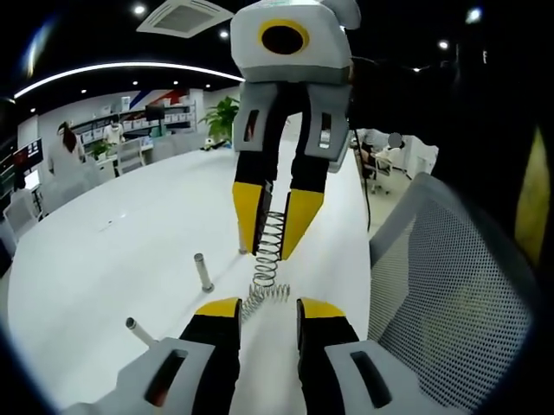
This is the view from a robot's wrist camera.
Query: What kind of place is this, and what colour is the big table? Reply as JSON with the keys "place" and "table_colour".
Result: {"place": "office", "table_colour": "white"}
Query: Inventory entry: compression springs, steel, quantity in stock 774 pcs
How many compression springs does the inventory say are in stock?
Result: The inventory lists 774 pcs of compression springs in stock.
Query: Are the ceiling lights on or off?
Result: They're on
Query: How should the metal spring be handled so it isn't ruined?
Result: Grip it gently and don't overstretch it
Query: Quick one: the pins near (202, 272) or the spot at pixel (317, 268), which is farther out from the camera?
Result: spot at pixel (317, 268)
